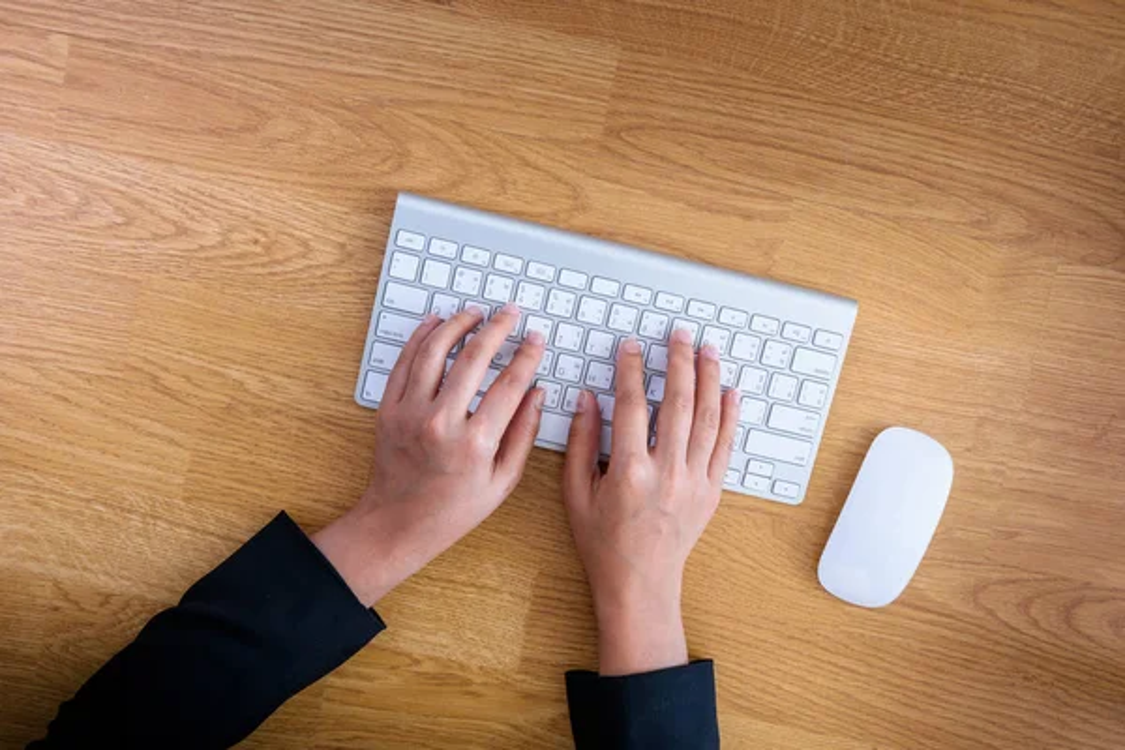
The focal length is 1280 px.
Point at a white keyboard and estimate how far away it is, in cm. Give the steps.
Location: (608, 314)
Edge pixels: (383, 261), (833, 389)
Size in the image = sqrt((833 - 383)^2 + (389 - 261)^2) = 468 px
Actual size: about 27.8 cm
Depth = focal length * actual size / size in the image = 1280 * 27.8 / 468 = 76.0 cm
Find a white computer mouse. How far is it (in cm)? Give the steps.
Location: (887, 518)
Edge pixels: (850, 602), (925, 435)
Size in the image = sqrt((925 - 850)^2 + (602 - 435)^2) = 183 px
Actual size: about 11.1 cm
Depth = focal length * actual size / size in the image = 1280 * 11.1 / 183 = 77.6 cm
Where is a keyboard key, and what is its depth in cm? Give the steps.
Location: (777, 447)
Edge pixels: (747, 441), (810, 452)
Size in the image = sqrt((810 - 747)^2 + (452 - 441)^2) = 64 px
Actual size: about 3.9 cm
Depth = focal length * actual size / size in the image = 1280 * 3.9 / 64 = 78.0 cm
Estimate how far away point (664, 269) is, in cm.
75.7
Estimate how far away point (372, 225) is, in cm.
77.1
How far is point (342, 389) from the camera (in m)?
0.78
